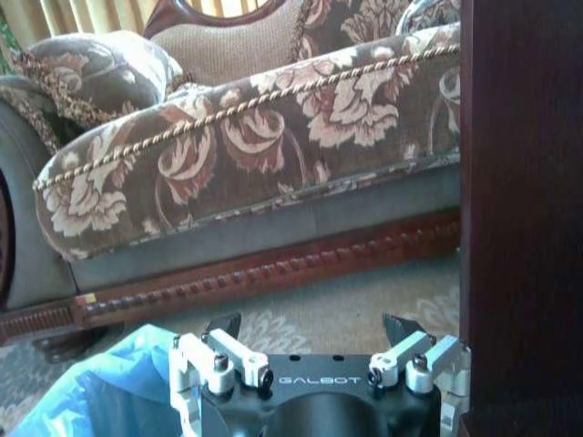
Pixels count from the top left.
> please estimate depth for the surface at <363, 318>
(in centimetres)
74.7
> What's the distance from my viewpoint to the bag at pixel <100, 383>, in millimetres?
357
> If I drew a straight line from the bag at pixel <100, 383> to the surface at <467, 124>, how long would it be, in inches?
19.3
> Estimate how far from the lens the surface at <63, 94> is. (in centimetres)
73.3
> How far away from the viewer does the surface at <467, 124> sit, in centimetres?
33.3
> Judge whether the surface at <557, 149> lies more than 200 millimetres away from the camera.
yes
